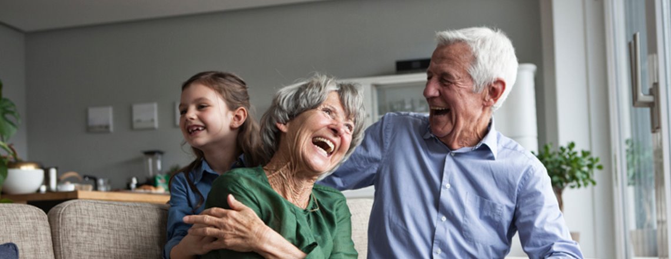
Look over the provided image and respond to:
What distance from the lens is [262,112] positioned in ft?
23.6

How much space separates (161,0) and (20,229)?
18.5 feet

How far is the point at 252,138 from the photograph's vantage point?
7.06 ft

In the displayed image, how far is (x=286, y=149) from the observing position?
5.40 ft

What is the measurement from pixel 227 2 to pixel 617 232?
4.38 m

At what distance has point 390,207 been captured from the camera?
6.56 feet

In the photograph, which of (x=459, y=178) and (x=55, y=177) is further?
(x=55, y=177)

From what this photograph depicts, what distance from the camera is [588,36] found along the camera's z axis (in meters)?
5.89

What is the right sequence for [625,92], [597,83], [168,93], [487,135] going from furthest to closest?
[168,93]
[597,83]
[625,92]
[487,135]

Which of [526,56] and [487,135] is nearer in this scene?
[487,135]

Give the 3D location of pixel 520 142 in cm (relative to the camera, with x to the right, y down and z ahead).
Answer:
(162, 12, 605)

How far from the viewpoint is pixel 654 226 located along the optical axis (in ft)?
11.3

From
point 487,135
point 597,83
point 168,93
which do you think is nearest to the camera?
point 487,135

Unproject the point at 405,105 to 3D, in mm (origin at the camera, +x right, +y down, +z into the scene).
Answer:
(664, -225, 6512)

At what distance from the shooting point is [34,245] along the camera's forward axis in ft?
5.65

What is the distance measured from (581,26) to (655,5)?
3.48 meters

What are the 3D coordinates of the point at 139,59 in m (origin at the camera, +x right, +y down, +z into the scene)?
(-2.24, -0.80, 7.86)

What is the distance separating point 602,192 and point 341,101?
4854 mm

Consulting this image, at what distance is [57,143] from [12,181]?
4225mm

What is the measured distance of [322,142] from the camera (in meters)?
1.67

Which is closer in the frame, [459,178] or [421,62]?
[459,178]

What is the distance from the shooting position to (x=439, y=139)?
2037 mm

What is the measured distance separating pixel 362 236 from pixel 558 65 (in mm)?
4305
